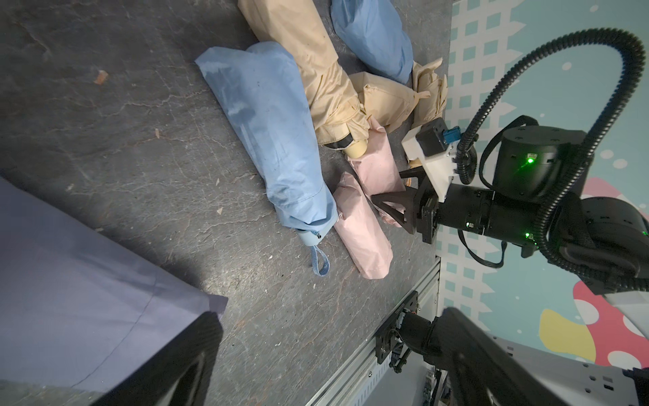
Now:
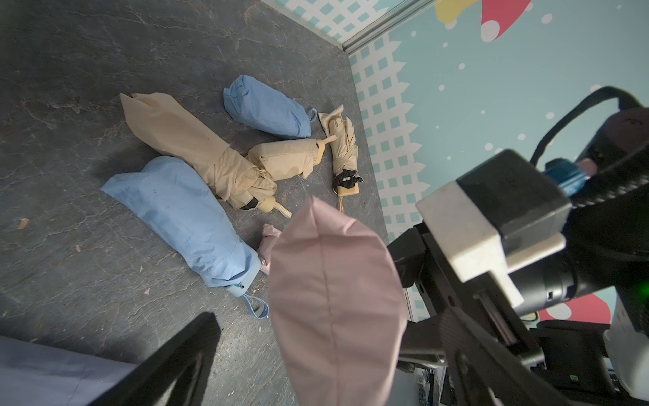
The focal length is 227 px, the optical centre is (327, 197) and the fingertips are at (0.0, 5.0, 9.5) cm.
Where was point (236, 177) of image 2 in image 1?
[340, 101]
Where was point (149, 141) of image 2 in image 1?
[255, 17]
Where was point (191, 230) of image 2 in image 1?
[285, 150]
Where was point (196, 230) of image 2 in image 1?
[291, 152]
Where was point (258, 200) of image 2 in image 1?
[353, 139]
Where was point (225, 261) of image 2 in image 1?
[311, 201]
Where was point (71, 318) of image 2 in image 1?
[141, 217]
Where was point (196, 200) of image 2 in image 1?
[297, 113]
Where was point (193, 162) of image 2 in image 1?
[300, 63]
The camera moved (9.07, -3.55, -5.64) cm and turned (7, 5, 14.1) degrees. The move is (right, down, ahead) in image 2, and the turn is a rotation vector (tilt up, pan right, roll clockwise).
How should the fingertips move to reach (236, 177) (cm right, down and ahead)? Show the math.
Same point in image 1: (340, 101)
Lens distortion: small
Without the rotation = (340, 101) rotated by (-7, -5, -14.1) degrees = (301, 134)
Parallax in x = 301 - 236 = 65 px
Pixels from centre = 301 - 327 = -26 px
Depth = (focal length * move right - pixels from centre * move ahead) / parallax = (227 * 9.07 - (-26) * (-5.64)) / 65 = (2058.89 - 146.64) / 65 = 1912.25 / 65 = 29.4 cm
Right of the camera ≈ -11.7 cm
Down from the camera ≈ -2.4 cm
Offset = (right, down, depth) - fingertips = (-11.7, -2.4, 29.4) - (0.0, 5.0, 9.5) = (-11.7, -7.4, 19.9) cm
Between the fingers? no
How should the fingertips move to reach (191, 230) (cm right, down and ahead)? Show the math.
Same point in image 1: (285, 150)
Lens distortion: small
Without the rotation = (285, 150) rotated by (-7, -5, -14.1) degrees = (258, 191)
Parallax in x = 258 - 191 = 67 px
Pixels from centre = 258 - 327 = -69 px
Depth = (focal length * move right - pixels from centre * move ahead) / parallax = (227 * 9.07 - (-69) * (-5.64)) / 67 = (2058.89 - 389.16) / 67 = 1669.73 / 67 = 24.9 cm
Right of the camera ≈ -15.0 cm
Down from the camera ≈ 3.4 cm
Offset = (right, down, depth) - fingertips = (-15.0, 3.4, 24.9) - (0.0, 5.0, 9.5) = (-15.0, -1.6, 15.4) cm
Between the fingers? no
